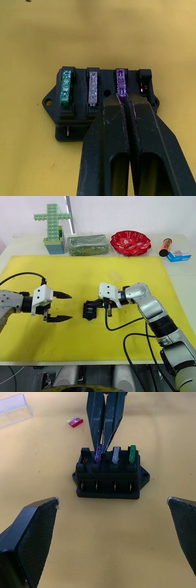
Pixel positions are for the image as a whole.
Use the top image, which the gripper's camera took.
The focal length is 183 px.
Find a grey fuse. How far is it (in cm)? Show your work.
Location: (93, 88)
Edges: (92, 106), (93, 71)
Span in the image = √((93 - 92)² + (106 - 71)²) = 35 px
True span ≈ 2.3 cm
Depth = focal length × true span / span in the image = 183 × 2.3 / 35 = 12.0 cm
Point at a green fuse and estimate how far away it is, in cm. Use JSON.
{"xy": [65, 88], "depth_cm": 11.2}
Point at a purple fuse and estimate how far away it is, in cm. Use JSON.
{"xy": [121, 80], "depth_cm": 11.9}
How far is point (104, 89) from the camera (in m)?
0.12
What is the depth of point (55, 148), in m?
0.11
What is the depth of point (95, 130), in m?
0.07
